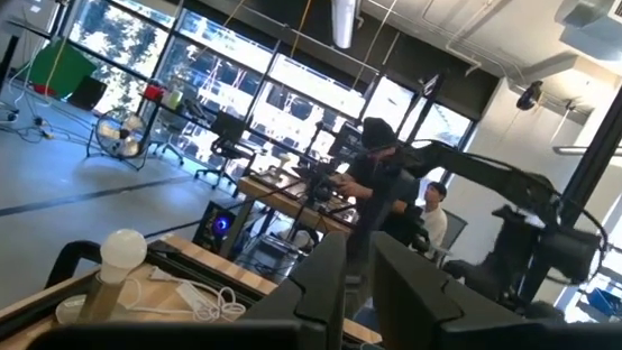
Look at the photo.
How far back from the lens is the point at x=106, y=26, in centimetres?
483.3 centimetres from the camera.
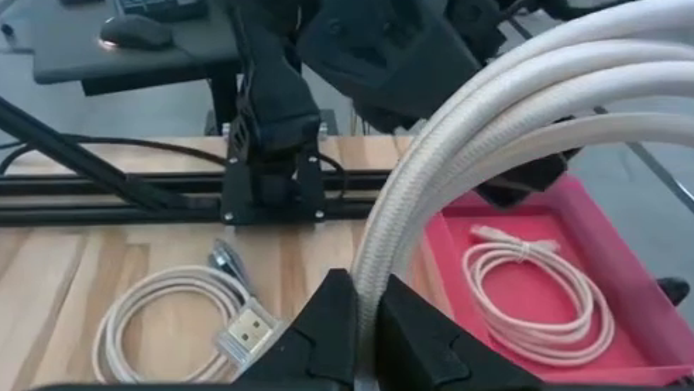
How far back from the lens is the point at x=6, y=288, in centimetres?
45.9 centimetres from the camera.
